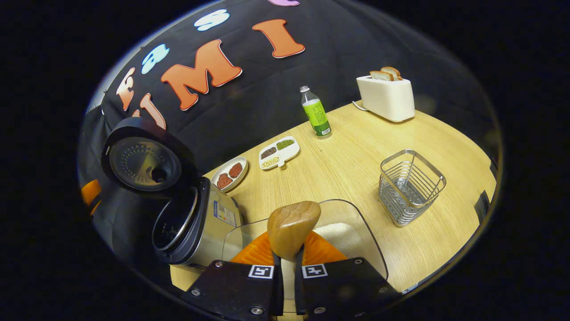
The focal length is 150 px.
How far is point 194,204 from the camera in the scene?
0.193 metres

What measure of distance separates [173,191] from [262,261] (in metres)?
0.303

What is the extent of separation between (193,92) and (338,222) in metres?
0.768

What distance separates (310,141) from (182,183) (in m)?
0.425

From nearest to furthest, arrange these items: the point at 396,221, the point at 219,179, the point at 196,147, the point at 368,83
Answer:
the point at 396,221 < the point at 368,83 < the point at 219,179 < the point at 196,147

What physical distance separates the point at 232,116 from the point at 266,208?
50.7 cm

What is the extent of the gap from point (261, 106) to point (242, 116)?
0.344 feet

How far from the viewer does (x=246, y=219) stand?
0.339 meters

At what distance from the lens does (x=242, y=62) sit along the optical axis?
0.441 metres

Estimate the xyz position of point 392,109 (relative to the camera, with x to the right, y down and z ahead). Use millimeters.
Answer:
(320, -185, 307)

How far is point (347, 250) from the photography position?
0.173 metres

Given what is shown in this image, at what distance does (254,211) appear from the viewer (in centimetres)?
35.0

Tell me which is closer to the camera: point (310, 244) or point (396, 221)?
point (310, 244)

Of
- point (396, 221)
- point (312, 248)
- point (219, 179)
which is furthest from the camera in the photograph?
point (219, 179)

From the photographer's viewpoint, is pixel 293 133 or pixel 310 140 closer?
pixel 310 140

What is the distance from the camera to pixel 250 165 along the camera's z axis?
1.878ft

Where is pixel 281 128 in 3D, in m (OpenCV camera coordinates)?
(-0.022, -0.198, 0.687)

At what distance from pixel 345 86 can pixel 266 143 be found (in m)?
0.522

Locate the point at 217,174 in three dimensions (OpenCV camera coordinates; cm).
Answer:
(-31.5, 5.9, 60.2)

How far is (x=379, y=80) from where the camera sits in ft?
0.934

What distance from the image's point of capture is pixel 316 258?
80 millimetres

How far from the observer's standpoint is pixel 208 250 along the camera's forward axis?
0.486 ft

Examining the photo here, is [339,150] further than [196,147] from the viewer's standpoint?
No
